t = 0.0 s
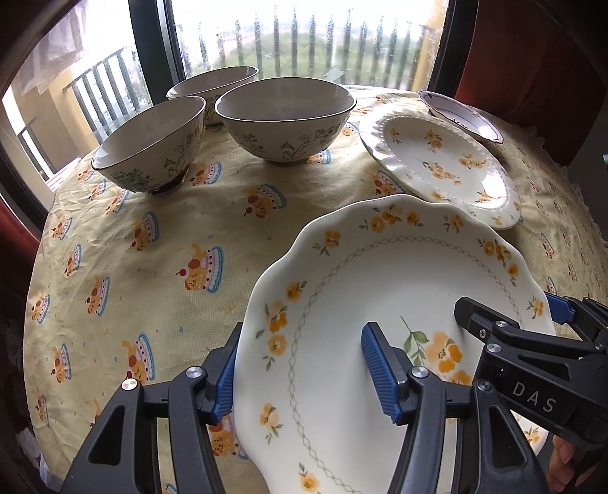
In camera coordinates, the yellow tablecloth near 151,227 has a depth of 17.8 cm.
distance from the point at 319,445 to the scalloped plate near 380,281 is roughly 10.0 cm
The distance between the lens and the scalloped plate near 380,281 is 13.9 cm.
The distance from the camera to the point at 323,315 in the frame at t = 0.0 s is 12.2 cm.
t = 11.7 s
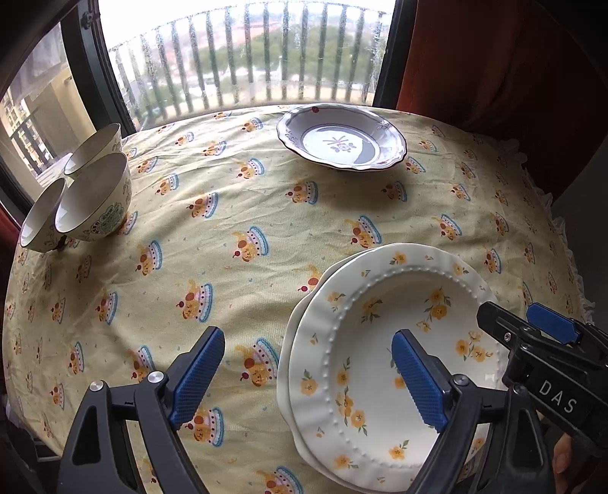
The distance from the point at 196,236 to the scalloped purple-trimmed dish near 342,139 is 24.3 cm.
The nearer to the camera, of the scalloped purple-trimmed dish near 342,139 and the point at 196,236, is the point at 196,236.
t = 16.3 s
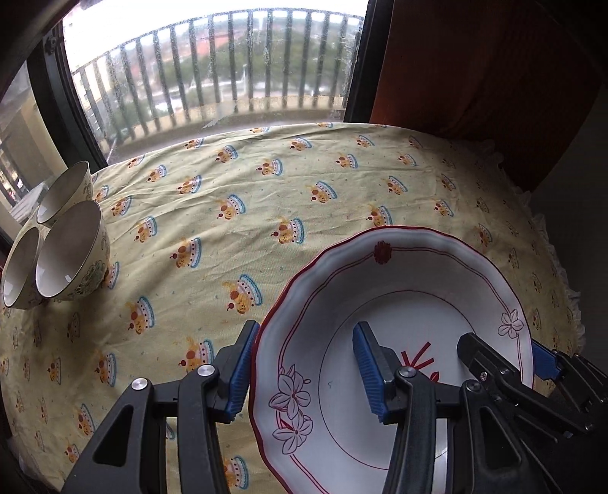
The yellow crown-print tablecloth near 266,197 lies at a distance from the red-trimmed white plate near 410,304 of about 21.5 cm.
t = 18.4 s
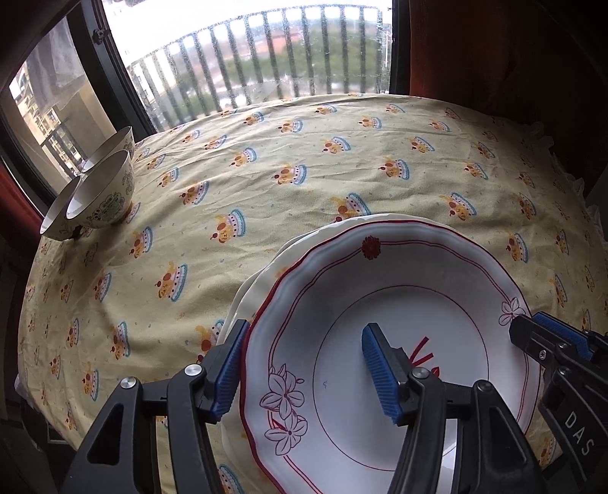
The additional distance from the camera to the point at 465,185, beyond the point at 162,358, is 5.2 cm.
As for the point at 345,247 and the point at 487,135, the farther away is the point at 487,135.
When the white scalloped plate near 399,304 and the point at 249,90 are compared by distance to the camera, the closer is the white scalloped plate near 399,304.
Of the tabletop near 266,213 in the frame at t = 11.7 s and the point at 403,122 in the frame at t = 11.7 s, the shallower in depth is the tabletop near 266,213 in the frame at t = 11.7 s.
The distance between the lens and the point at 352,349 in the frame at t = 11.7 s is 16.6 cm.
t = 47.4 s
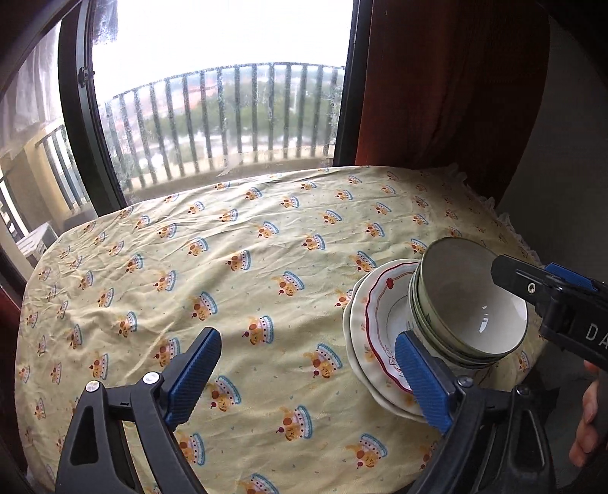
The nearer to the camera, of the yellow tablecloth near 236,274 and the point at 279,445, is the point at 279,445.
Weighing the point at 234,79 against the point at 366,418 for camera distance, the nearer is the point at 366,418.
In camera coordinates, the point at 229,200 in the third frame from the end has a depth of 27.4 cm.
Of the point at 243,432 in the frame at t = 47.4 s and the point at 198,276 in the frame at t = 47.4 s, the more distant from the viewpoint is the point at 198,276 in the frame at t = 47.4 s.
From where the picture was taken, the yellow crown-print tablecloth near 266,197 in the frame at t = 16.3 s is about 27.9 cm away.
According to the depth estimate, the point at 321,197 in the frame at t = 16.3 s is 28.9 cm from the camera.
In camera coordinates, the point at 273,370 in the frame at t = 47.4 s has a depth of 23.4 cm.
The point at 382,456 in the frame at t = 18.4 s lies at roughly 8.9 cm from the camera.
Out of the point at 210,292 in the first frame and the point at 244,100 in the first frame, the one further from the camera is the point at 244,100 in the first frame.
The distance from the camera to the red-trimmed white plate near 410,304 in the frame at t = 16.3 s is 13.3 cm.
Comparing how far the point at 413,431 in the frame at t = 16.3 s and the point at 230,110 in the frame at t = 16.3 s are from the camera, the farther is the point at 230,110 in the frame at t = 16.3 s.
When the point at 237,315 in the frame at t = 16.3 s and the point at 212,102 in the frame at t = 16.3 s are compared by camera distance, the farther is the point at 212,102 in the frame at t = 16.3 s.
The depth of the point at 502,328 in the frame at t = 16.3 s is 11.0 cm.
